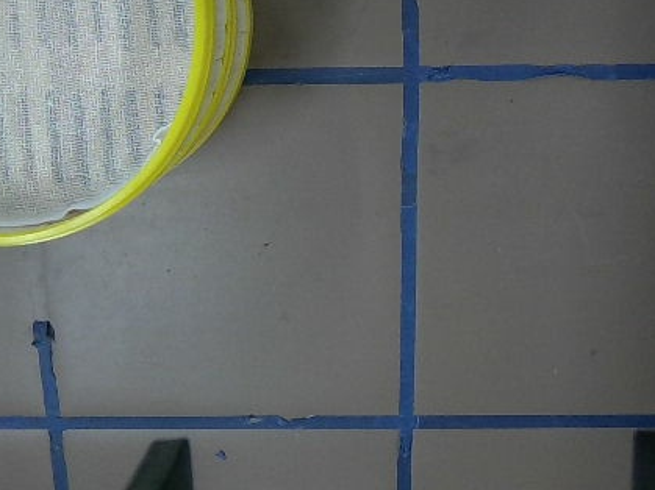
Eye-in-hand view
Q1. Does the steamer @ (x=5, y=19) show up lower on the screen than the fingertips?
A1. No

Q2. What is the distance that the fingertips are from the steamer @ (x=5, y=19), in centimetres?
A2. About 30.6cm

